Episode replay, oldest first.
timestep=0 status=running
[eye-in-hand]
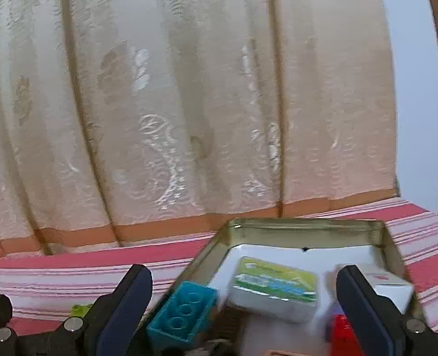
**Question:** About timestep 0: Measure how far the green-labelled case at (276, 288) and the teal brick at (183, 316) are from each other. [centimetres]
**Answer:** The actual distance between the green-labelled case at (276, 288) and the teal brick at (183, 316) is close to 8.1 cm.

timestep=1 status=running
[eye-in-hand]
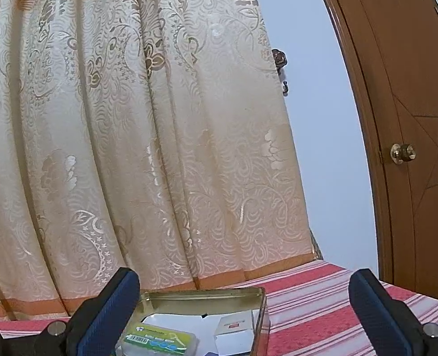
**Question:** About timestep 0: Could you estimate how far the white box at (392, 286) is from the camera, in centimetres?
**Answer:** In camera coordinates, the white box at (392, 286) has a depth of 15.9 cm.

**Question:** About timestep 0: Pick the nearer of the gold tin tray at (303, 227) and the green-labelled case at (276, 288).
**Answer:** Comparing the gold tin tray at (303, 227) and the green-labelled case at (276, 288), the smaller distance from the camera belongs to the green-labelled case.

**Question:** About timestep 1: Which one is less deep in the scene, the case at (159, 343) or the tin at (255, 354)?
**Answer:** Between the case at (159, 343) and the tin at (255, 354), the one that comes first in depth is the tin.

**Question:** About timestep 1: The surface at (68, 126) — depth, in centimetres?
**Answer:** The z-distance from the camera to the surface at (68, 126) is 42.8 cm.

